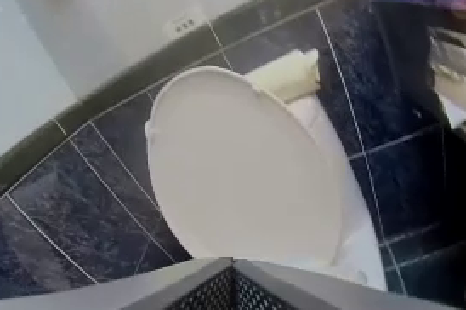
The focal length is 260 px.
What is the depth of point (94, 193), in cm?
64.8
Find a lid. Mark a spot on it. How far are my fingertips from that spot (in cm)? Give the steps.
Where the fingertips would meet: pixel (218, 251), depth ≈ 10.7 cm
Lid: pixel (242, 179), depth ≈ 46.4 cm
Forward = object depth − fingertip depth = 46.4 − 10.7 = 35.7 cm
Right of the fingertips ≈ 2.2 cm
Down from the fingertips ≈ 3.7 cm
Straight-line distance = √(forward² + right² + down²) = √(35.7² + 2.2² + 3.7²) = 36.0 cm
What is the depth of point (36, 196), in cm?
49.1
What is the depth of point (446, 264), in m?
0.619
